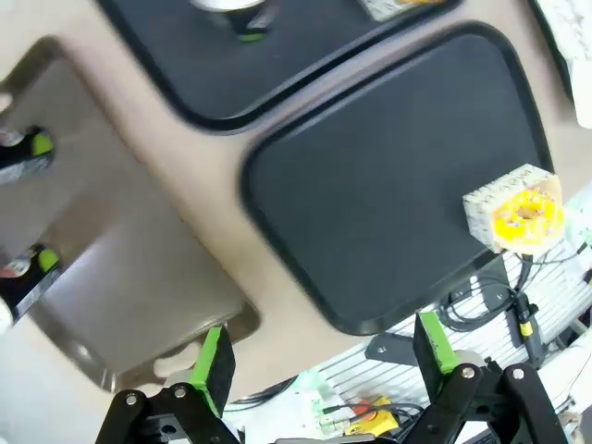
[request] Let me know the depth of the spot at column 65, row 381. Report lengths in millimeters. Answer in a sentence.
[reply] From the viewpoint of this photo, the spot at column 65, row 381 is 411 millimeters away.
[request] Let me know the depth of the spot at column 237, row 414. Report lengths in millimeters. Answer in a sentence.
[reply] From the viewpoint of this photo, the spot at column 237, row 414 is 552 millimeters away.
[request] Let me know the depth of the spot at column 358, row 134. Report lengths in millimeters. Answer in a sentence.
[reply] From the viewpoint of this photo, the spot at column 358, row 134 is 304 millimeters away.
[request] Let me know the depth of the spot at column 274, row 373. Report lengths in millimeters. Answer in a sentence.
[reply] From the viewpoint of this photo, the spot at column 274, row 373 is 421 millimeters away.
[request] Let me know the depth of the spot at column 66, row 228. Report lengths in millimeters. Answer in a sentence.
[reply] From the viewpoint of this photo, the spot at column 66, row 228 is 309 millimeters away.
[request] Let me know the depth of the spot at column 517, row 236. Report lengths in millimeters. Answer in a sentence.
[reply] From the viewpoint of this photo, the spot at column 517, row 236 is 280 millimeters away.
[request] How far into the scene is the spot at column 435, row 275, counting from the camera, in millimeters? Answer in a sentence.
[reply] The camera depth at the spot at column 435, row 275 is 377 millimeters.
